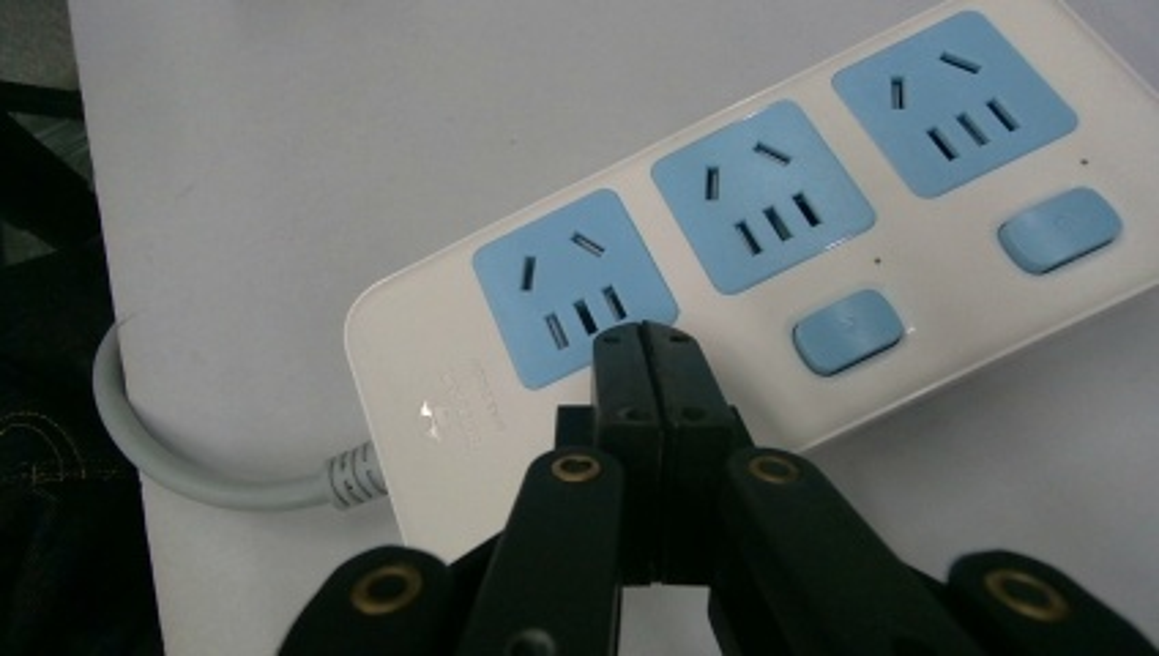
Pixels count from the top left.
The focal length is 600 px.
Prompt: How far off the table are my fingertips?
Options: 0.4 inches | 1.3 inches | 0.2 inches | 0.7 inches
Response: 1.3 inches

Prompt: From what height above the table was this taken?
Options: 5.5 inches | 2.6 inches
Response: 5.5 inches

